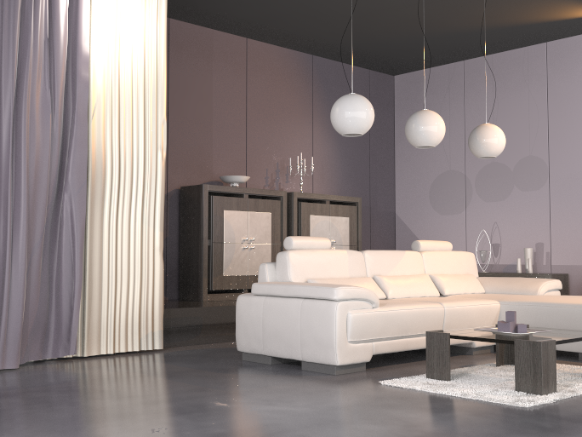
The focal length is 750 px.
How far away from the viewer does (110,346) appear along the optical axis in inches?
208

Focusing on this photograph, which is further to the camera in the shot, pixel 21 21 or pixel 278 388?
pixel 21 21

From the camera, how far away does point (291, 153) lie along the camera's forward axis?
8282mm

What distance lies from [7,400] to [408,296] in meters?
3.21

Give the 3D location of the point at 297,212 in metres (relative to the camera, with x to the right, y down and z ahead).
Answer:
(0.06, -0.06, 7.81)

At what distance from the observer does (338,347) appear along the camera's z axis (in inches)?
179

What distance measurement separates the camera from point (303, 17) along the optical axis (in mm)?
7231

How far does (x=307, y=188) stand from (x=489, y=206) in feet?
6.72

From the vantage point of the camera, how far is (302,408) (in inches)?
139

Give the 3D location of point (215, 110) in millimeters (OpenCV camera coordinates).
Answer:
(-760, -1089, 7548)

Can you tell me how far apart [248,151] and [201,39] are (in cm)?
123

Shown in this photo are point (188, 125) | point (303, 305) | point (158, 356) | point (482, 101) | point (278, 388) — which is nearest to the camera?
point (278, 388)

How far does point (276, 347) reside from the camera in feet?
16.0

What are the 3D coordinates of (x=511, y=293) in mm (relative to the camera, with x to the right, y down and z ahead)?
(1823, 620, 6401)

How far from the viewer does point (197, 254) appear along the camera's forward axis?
273 inches

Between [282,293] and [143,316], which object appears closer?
[282,293]

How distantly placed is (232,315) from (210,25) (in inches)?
117

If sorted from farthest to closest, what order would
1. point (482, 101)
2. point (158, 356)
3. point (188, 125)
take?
point (482, 101)
point (188, 125)
point (158, 356)

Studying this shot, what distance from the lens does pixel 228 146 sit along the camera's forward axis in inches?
301

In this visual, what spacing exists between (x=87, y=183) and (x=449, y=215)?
5.00 metres

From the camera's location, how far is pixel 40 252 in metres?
4.79

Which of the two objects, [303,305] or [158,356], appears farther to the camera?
[158,356]

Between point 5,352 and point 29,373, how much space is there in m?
0.24
